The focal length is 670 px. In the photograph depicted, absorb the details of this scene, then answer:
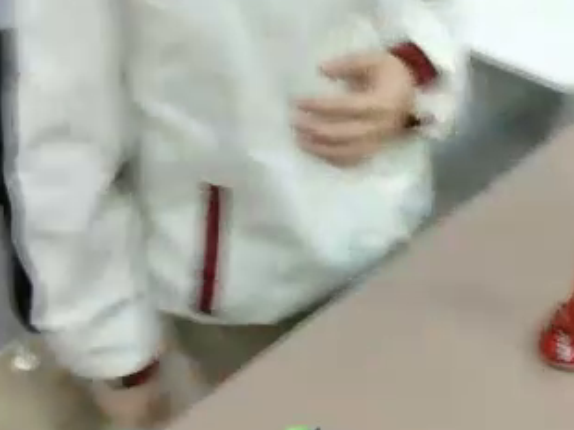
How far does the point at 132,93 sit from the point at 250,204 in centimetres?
15.5

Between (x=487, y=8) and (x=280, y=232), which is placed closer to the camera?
(x=280, y=232)

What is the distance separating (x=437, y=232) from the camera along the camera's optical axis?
65.9 cm

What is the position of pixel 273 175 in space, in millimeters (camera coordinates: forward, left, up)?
(632, 13, 37)

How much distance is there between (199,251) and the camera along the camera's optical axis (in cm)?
67.3

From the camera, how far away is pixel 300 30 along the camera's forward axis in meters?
0.598

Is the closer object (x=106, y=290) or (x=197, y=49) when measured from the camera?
(x=197, y=49)

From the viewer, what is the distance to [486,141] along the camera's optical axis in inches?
102.40

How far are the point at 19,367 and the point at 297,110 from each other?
130.0cm

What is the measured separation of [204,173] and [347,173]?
5.74 inches

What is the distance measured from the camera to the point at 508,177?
0.749 metres

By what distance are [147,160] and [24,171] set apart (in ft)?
0.387

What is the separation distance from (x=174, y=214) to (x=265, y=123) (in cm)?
13.1

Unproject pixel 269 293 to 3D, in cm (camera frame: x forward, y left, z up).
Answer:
(70.1, 1.9, -8.2)

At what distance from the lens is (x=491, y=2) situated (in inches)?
52.10

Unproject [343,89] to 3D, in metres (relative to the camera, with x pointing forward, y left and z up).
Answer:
(0.636, -0.053, 0.120)

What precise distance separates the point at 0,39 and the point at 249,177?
554 millimetres

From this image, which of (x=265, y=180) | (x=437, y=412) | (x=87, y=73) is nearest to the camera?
(x=437, y=412)

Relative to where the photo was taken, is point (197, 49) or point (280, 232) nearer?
point (197, 49)

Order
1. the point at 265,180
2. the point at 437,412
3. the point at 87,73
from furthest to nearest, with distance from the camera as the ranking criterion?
the point at 265,180 → the point at 87,73 → the point at 437,412

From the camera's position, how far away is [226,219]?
658 mm

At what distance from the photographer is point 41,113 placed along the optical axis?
0.562 meters

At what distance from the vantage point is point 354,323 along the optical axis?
0.554 meters
